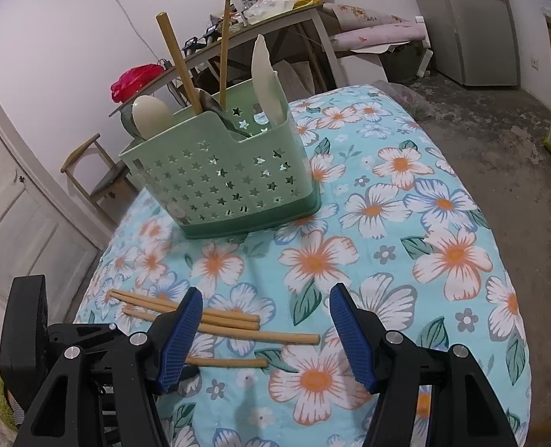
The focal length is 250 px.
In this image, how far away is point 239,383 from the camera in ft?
0.51

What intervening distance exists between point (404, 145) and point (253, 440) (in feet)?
1.07

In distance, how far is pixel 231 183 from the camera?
0.23 meters

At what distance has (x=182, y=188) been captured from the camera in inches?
9.41

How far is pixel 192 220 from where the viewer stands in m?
0.28

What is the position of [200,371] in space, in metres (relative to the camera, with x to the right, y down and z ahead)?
(-0.062, 0.124, 0.172)

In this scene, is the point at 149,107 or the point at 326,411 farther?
the point at 149,107

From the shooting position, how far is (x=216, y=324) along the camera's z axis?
0.20 meters

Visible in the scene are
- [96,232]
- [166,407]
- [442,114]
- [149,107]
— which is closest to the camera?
[166,407]

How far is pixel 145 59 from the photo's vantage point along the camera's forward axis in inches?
70.52

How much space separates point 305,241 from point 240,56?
195.3cm

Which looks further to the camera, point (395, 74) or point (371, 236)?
point (395, 74)

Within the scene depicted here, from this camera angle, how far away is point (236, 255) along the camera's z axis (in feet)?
0.81

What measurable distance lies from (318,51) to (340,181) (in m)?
1.67

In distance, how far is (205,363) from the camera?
0.17 meters

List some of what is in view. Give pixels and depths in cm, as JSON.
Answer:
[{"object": "white scoop", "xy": [267, 79], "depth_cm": 17.0}, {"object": "white spoon", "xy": [151, 114], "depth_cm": 19.1}]

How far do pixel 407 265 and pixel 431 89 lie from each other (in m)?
1.84

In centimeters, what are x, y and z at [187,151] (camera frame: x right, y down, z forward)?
(-7.8, -6.5, 20.4)
